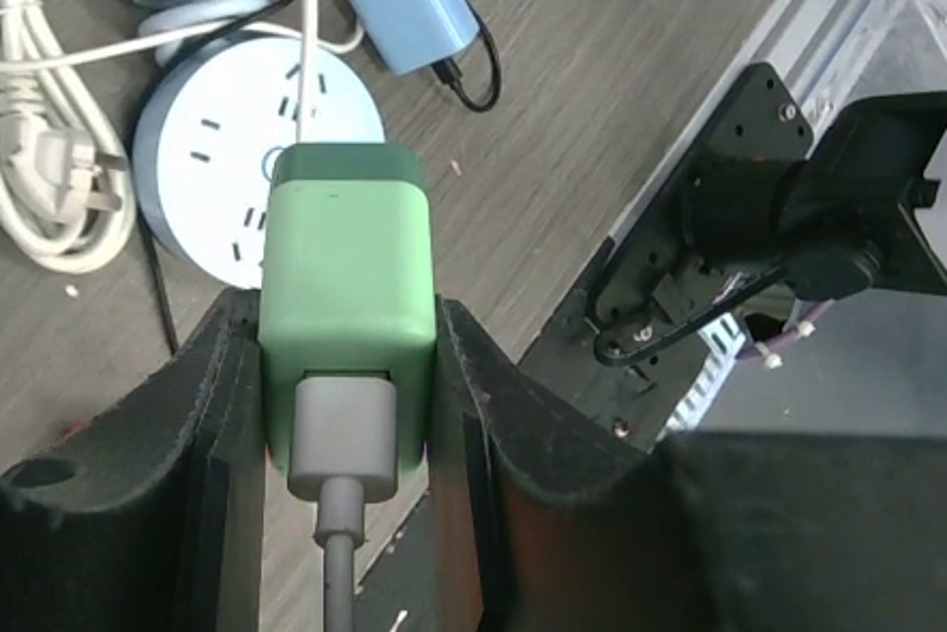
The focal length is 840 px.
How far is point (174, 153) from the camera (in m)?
0.309
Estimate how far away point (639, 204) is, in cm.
47.0
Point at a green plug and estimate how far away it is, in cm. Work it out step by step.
Position in the image: (348, 298)
Edges: (260, 308), (433, 308)
Span in the image = 433 − 260 = 173 px
Actual span ≈ 2.5 cm
Distance = focal length × actual span / span in the image = 840 × 2.5 / 173 = 12.1 cm
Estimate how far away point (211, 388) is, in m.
0.097
